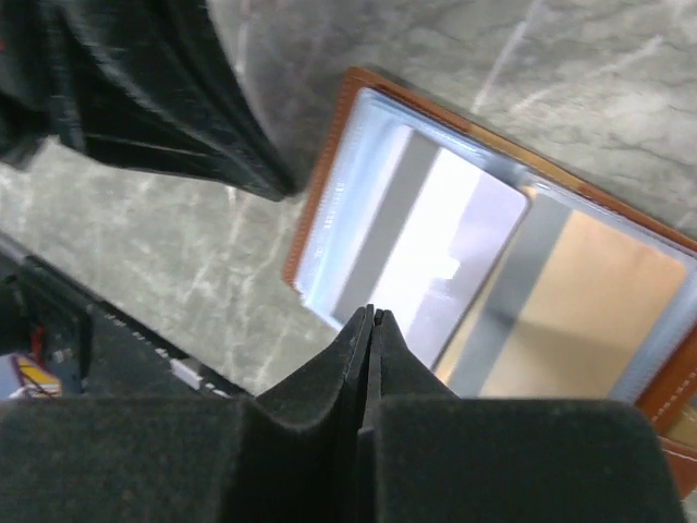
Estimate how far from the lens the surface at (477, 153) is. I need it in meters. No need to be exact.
The depth is 0.15m.
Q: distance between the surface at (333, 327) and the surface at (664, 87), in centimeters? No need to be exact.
I get 16cm.
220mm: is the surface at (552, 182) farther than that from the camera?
No.
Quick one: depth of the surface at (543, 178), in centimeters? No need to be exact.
The depth is 15cm.
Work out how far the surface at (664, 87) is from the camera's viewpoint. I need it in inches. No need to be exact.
5in, roughly.
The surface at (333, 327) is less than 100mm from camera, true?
No.
